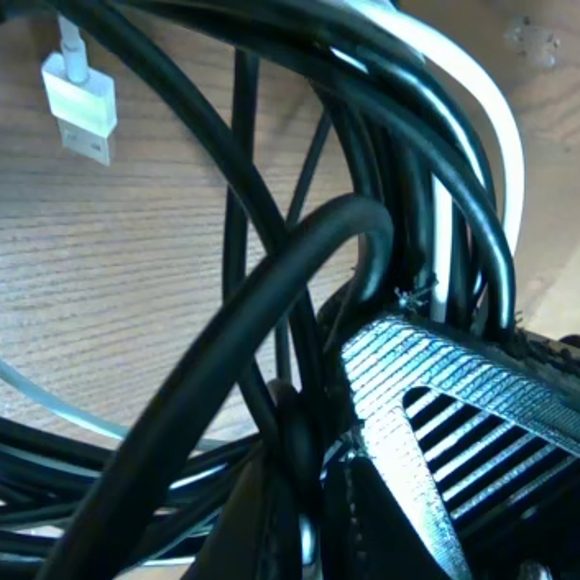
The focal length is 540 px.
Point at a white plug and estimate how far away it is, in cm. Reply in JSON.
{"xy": [79, 87], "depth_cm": 12.2}
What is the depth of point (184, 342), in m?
0.213
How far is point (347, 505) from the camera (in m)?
0.076
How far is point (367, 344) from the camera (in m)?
0.093
